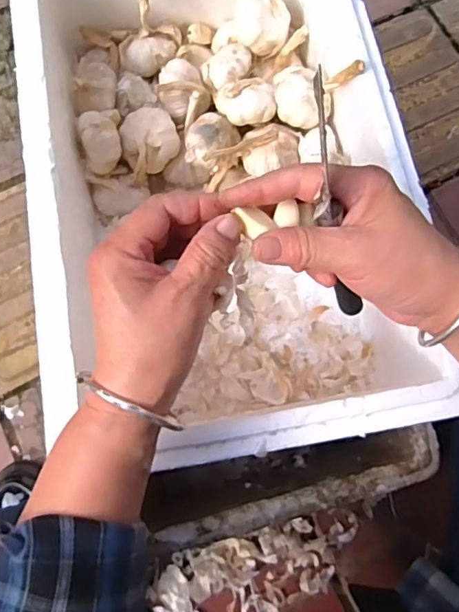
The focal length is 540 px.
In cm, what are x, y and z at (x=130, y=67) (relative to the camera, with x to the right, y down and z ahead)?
(-9.9, -24.0, 51.3)

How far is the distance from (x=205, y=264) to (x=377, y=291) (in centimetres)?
9.2

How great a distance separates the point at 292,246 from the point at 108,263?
0.096 meters

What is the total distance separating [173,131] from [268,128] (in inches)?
3.54

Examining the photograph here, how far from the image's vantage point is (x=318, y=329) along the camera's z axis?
52.2cm

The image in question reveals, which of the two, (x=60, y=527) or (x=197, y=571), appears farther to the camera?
(x=197, y=571)

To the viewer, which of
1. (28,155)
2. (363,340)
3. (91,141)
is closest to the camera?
(28,155)

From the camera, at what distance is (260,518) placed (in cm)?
52.2

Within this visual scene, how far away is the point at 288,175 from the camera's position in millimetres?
281

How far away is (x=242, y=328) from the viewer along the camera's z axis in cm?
51.3

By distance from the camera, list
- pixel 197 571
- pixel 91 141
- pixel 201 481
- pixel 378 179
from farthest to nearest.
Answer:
pixel 197 571 → pixel 201 481 → pixel 91 141 → pixel 378 179

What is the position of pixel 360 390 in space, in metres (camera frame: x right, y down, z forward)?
(0.121, 0.076, 0.509)

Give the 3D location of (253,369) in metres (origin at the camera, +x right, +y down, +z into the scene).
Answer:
(0.022, 0.058, 0.511)

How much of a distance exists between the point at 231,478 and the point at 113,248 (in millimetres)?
461

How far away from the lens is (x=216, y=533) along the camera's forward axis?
517mm

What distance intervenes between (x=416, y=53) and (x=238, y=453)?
818 mm

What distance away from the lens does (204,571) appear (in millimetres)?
744

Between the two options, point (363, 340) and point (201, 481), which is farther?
point (201, 481)

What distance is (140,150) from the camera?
486mm

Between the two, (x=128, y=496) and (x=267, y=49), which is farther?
(x=267, y=49)

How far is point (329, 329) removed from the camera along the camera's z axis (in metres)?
0.523

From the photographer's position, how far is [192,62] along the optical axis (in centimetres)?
52.1

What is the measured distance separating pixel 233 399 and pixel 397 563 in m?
0.433
